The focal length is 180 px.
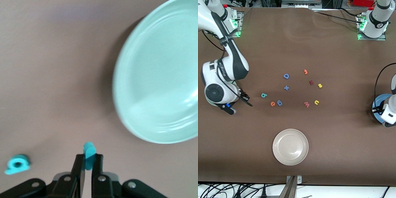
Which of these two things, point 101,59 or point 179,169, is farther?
point 179,169

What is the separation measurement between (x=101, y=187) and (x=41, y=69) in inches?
6.08

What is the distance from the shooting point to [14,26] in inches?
7.53

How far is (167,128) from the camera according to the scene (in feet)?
0.900

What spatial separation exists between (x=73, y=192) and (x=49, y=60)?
15.2 centimetres

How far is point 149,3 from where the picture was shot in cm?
20.9

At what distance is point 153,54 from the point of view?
23.0cm

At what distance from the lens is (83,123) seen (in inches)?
10.03

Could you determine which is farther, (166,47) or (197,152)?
(197,152)

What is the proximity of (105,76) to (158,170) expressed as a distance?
209 mm

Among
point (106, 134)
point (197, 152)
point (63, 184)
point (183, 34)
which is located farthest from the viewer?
point (197, 152)

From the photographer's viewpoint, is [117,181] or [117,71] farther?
[117,71]

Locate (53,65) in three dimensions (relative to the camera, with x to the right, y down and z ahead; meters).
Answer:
(-0.053, -0.039, 0.216)

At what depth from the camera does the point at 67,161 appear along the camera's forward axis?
27.6cm

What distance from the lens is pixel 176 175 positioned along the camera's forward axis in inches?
13.47

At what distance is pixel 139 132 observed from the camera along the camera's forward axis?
250 mm

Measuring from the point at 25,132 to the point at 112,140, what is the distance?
0.126m

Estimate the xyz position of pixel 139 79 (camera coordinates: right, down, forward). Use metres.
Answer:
(0.054, -0.026, 0.239)

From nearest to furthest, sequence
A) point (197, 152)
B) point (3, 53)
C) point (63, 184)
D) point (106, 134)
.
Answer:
1. point (63, 184)
2. point (3, 53)
3. point (106, 134)
4. point (197, 152)

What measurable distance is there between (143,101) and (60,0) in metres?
0.161

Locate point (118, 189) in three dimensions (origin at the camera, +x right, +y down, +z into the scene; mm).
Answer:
(12, 57, 113)

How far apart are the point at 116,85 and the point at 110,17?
7.9 centimetres

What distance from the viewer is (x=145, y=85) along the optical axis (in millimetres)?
245
